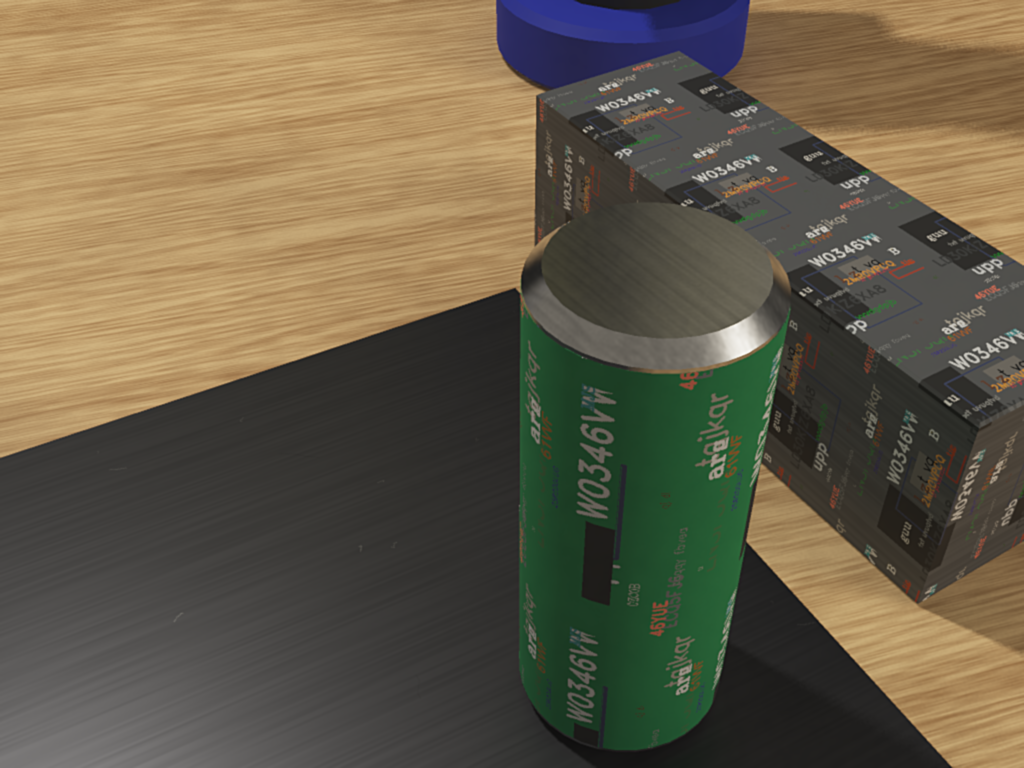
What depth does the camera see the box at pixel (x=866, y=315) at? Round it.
0.33 m.
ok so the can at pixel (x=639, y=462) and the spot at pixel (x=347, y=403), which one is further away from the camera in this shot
The spot at pixel (x=347, y=403).
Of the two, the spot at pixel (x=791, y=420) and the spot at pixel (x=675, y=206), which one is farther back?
The spot at pixel (x=791, y=420).
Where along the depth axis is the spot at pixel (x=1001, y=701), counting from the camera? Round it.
0.32 m.
